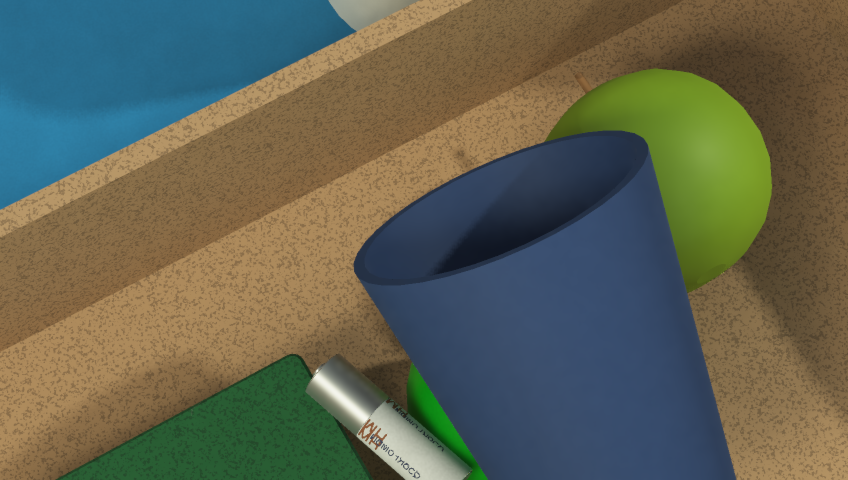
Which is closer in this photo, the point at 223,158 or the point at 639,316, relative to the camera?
the point at 639,316

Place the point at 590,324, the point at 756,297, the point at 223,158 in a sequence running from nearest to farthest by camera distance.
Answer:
1. the point at 590,324
2. the point at 223,158
3. the point at 756,297

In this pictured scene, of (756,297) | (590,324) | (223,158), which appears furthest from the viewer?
(756,297)

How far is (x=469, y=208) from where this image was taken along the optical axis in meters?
0.528

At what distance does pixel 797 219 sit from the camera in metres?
0.618

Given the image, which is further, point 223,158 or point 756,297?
point 756,297

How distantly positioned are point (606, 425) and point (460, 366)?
3.8 centimetres

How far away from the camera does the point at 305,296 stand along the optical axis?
61.0cm

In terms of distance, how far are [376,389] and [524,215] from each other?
2.56 inches

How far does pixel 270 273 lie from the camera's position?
61.3cm

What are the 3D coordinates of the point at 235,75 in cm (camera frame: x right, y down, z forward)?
(-6.1, -5.4, 64.2)

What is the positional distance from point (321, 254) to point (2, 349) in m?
0.102

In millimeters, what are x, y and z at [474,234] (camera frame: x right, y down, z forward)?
(14, -1, 529)

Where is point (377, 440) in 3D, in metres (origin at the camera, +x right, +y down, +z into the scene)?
(-0.013, 0.055, 0.542)

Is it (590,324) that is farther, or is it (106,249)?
(106,249)

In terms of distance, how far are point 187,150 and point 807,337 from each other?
19.8cm

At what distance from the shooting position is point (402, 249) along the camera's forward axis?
0.517 metres

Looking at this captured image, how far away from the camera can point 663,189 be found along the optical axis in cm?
55.0

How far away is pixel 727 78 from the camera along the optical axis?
0.637 metres

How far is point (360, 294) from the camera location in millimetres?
610

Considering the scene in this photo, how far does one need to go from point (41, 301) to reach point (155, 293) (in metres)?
0.038

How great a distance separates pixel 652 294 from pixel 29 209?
0.585ft

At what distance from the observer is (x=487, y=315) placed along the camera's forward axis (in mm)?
463
